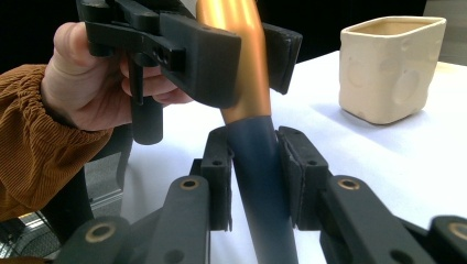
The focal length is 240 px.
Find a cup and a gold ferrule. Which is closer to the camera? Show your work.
Cup: at (390, 44), depth ≈ 23.7 cm
Gold ferrule: at (230, 15), depth ≈ 8.7 cm
Depths: 8.7 < 23.7
Closer to the camera: gold ferrule
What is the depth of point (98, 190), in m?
1.390
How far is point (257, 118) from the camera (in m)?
0.079
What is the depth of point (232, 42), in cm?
6.9
